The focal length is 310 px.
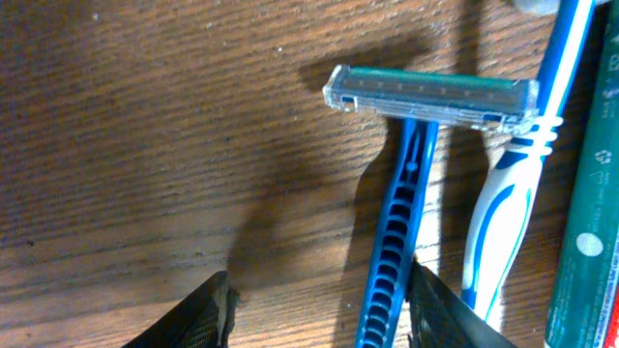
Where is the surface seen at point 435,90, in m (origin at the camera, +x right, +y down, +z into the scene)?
(0.028, -0.018, 0.067)

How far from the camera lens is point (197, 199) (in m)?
0.092

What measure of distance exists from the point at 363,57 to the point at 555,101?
45 mm

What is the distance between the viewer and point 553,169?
0.291ft

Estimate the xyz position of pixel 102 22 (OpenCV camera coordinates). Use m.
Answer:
(-0.054, -0.039, 0.081)

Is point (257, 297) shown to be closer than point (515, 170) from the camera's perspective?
No

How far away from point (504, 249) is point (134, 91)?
10.7cm

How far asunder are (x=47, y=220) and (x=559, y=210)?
15.4 centimetres

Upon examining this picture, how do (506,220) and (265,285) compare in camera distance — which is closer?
(506,220)

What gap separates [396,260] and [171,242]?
6.7 cm

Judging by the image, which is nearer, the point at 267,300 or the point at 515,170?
the point at 515,170

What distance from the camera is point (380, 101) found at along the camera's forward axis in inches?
2.72

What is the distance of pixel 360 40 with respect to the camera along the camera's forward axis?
0.081m

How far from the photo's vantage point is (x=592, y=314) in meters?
0.081

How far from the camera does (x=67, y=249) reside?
0.097 m

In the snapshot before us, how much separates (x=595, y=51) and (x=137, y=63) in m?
0.120

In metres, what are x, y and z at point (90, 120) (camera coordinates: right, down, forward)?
(-0.061, -0.015, 0.087)

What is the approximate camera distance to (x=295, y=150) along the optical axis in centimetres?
8.8

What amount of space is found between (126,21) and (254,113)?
0.040m

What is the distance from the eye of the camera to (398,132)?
0.086 m

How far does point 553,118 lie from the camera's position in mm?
68
